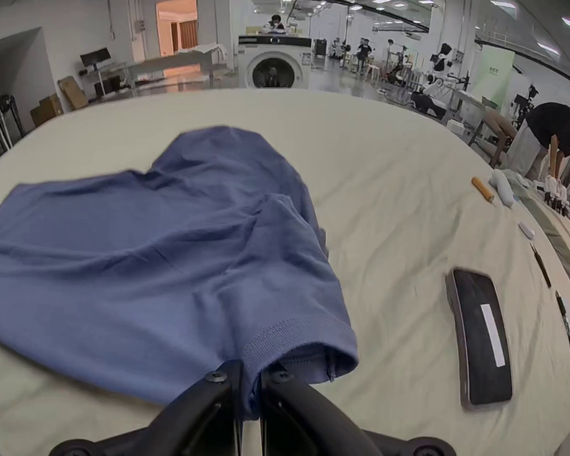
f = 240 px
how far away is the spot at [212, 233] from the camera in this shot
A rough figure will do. 7 inches
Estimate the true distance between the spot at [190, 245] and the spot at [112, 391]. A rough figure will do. 5 inches
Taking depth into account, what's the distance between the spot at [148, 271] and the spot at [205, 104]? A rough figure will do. 26 inches
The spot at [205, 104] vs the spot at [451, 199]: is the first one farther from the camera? Yes
